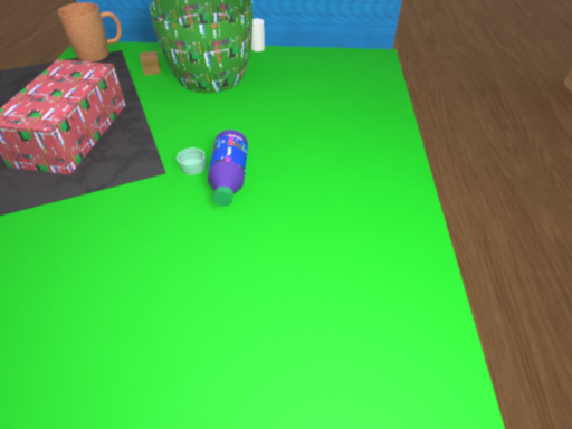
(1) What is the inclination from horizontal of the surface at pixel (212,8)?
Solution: About 86°.
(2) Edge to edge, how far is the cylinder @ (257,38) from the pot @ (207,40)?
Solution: About 7 cm.
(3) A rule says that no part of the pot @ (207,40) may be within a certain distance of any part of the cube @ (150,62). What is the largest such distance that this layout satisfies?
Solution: About 3 cm.
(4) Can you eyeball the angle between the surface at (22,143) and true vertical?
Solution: About 0°.
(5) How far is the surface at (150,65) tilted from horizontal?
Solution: About 89°.
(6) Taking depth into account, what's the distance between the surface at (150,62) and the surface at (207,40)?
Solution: About 22 cm.
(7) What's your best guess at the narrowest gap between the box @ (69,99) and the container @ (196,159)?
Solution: About 18 cm.
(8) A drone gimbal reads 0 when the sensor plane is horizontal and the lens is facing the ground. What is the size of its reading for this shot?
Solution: About 44°.
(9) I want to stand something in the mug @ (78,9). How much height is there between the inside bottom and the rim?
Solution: About 10 cm.
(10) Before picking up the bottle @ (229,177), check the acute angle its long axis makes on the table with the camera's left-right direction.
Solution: About 90°.
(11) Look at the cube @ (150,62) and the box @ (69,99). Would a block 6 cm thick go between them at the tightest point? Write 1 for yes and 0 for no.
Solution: 1
